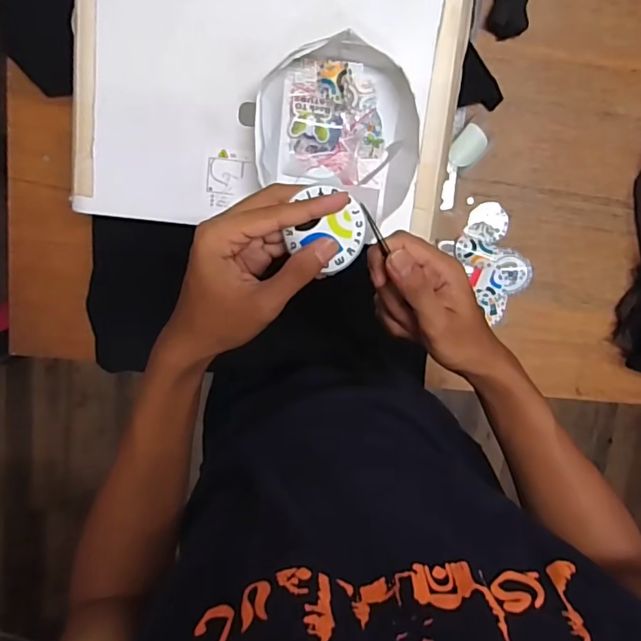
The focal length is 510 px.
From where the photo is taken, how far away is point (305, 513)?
0.36m

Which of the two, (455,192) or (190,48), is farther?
(455,192)

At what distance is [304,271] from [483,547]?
0.709 feet

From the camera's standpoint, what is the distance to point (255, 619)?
0.912ft

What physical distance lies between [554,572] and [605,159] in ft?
2.01

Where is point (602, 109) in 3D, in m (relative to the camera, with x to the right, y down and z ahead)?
(0.396, -0.296, 0.700)

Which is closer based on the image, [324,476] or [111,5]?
[324,476]

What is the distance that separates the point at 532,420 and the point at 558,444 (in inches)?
1.20

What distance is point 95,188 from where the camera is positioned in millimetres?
551

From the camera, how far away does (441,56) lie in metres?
0.52

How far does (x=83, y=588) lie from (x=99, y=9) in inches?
21.04

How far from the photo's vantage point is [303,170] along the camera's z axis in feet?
1.75

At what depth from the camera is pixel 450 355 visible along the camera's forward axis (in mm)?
373

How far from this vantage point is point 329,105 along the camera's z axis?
0.52 metres

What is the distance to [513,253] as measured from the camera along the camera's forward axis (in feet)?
2.36

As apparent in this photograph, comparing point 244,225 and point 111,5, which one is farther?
point 111,5

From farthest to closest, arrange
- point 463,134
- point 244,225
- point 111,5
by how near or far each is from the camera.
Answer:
point 463,134, point 111,5, point 244,225

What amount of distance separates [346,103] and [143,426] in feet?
1.22

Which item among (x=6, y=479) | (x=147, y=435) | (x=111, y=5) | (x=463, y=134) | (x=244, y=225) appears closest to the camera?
(x=244, y=225)

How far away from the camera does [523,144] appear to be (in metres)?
0.70

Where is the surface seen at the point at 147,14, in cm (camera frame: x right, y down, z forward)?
(-17.4, -30.9, 51.3)

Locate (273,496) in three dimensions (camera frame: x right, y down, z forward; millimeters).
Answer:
(-35, 133, 385)

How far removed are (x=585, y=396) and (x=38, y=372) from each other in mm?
1470
